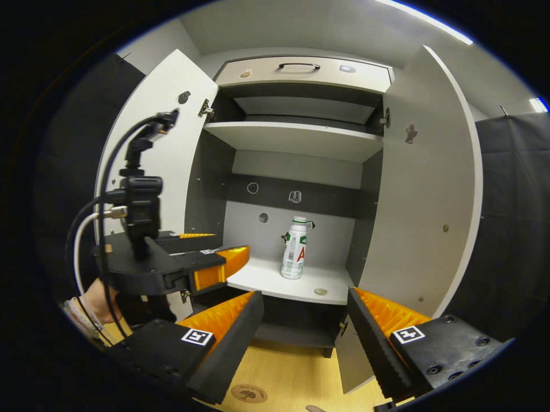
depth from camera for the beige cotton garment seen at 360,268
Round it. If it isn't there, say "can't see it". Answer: can't see it
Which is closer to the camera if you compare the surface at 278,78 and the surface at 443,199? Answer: The surface at 443,199.
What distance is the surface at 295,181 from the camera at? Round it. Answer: 62 centimeters.
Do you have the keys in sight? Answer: No.
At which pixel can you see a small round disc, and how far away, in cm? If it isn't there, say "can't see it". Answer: 321,292, 39 centimeters
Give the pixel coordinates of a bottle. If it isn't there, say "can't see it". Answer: 294,248
